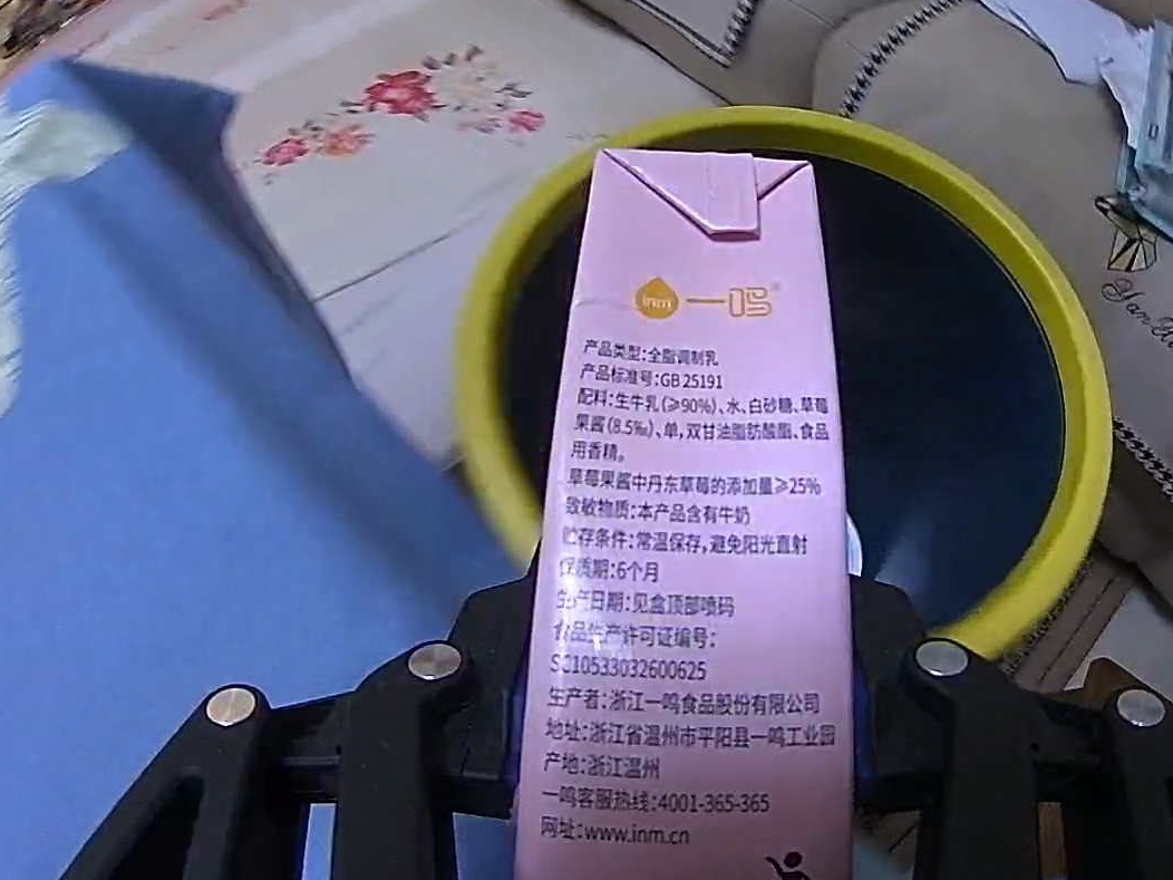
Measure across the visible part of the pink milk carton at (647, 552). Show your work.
True size: about 3.8 cm
Endpoints: (541, 550), (844, 556)
Size in pixels = sqrt((844 - 541)^2 + (556 - 550)^2) = 303 px
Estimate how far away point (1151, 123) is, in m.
0.531
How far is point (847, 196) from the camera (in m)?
0.290
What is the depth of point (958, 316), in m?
0.282
